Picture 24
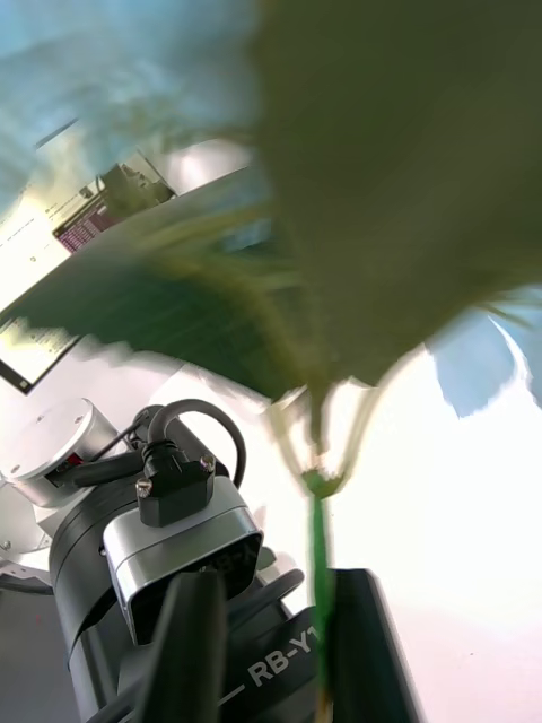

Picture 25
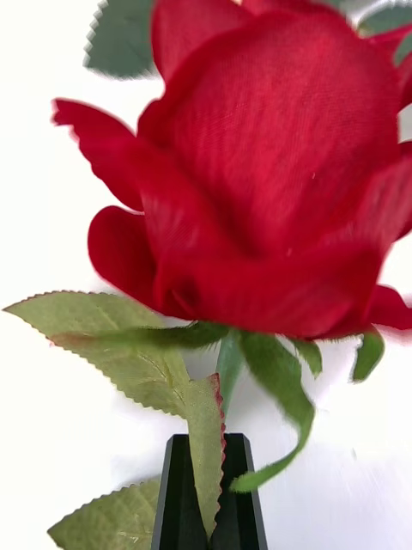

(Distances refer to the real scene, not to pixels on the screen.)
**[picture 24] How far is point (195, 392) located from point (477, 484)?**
Approx. 57.4 cm

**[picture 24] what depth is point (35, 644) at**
Approx. 186.5 cm

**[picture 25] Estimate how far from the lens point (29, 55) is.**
Approx. 12.1 cm

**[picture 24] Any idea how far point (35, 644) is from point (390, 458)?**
Approx. 210.5 cm

